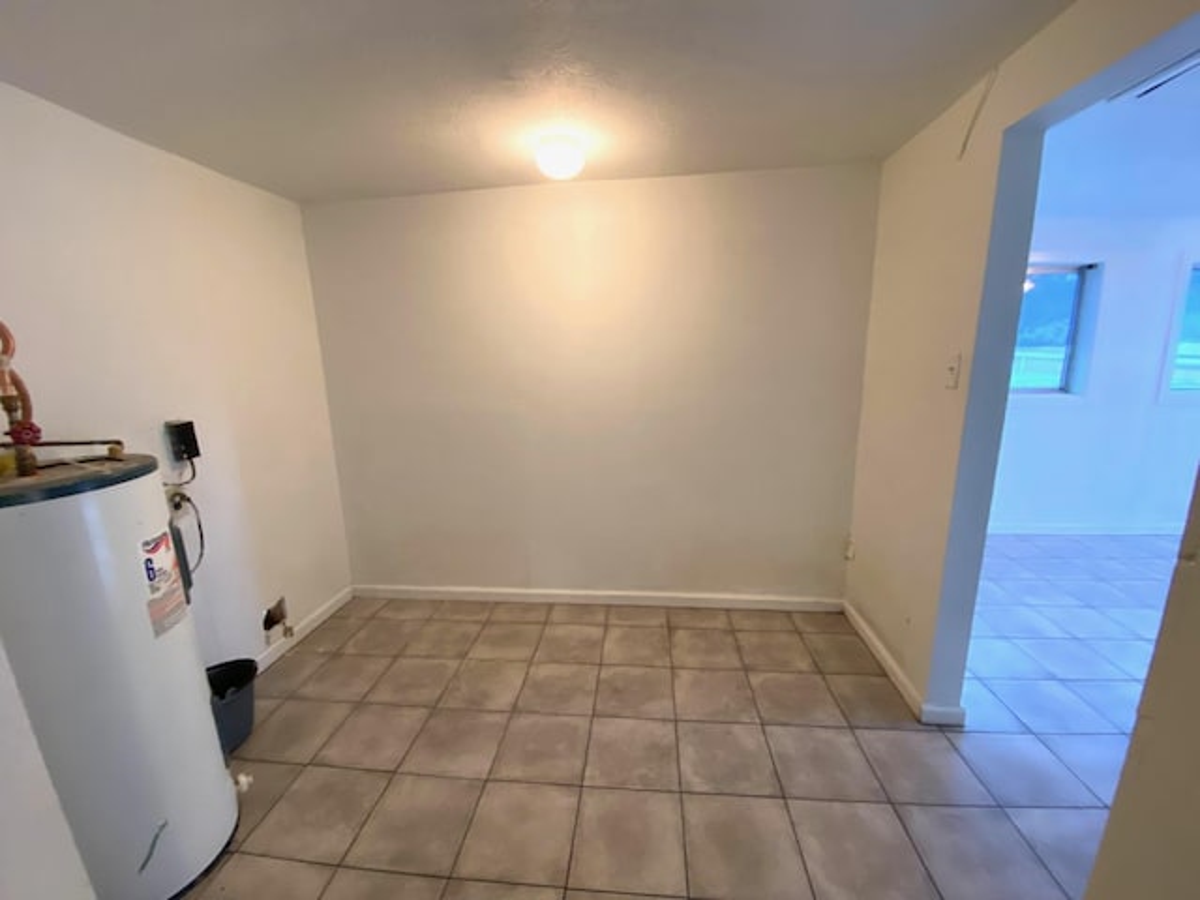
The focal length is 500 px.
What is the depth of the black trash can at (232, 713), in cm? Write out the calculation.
Edges: (223, 661), (237, 750)
Actual size ≈ 34.4 cm
Apparent size = √((237 − 223)² + (750 − 661)²) = 90 px
Distance from the camera = focal length × actual size ÷ apparent size = 500 × 34.4 ÷ 90 = 191.1 cm
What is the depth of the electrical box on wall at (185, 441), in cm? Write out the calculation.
Edges: (178, 420), (188, 462)
Actual size ≈ 16.8 cm
Apparent size = √((188 − 178)² + (462 − 420)²) = 43 px
Distance from the camera = focal length × actual size ÷ apparent size = 500 × 16.8 ÷ 43 = 195.3 cm
